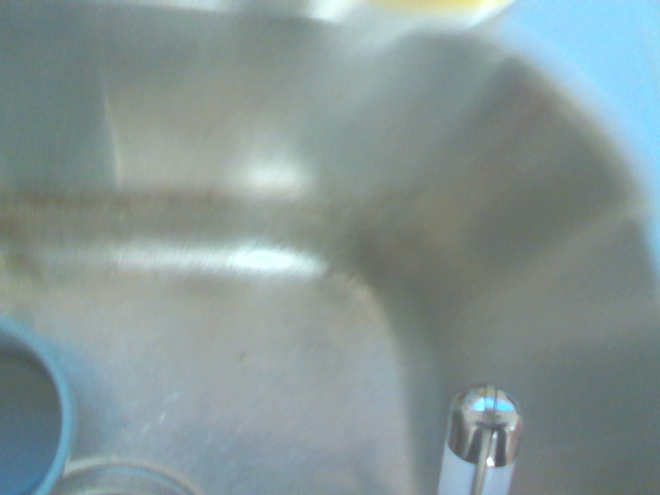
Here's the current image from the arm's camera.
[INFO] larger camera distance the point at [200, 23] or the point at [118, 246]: the point at [118, 246]
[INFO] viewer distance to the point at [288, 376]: 33 cm
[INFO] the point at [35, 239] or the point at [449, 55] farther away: the point at [35, 239]
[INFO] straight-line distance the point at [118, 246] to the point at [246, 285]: 7 cm
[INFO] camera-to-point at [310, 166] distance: 28 cm
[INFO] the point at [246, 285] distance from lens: 34 cm
